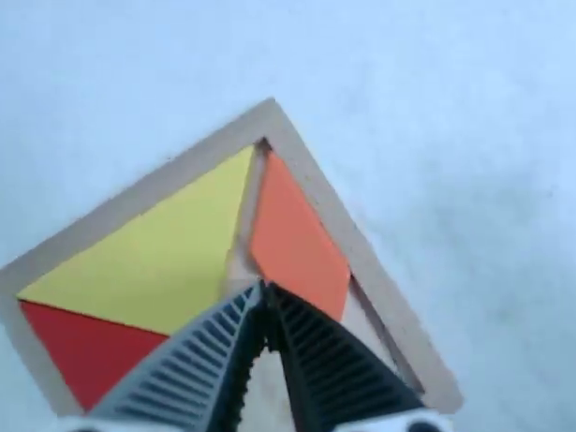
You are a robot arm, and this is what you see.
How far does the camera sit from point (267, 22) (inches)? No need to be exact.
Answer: 6 in.
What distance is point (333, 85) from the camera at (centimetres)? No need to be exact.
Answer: 15 cm.
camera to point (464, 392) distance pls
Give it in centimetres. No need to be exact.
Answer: 15 cm.
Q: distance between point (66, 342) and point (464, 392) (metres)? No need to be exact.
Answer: 0.14 m.
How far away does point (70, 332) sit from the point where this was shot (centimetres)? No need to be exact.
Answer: 15 cm.
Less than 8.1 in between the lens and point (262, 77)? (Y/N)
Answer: Y.
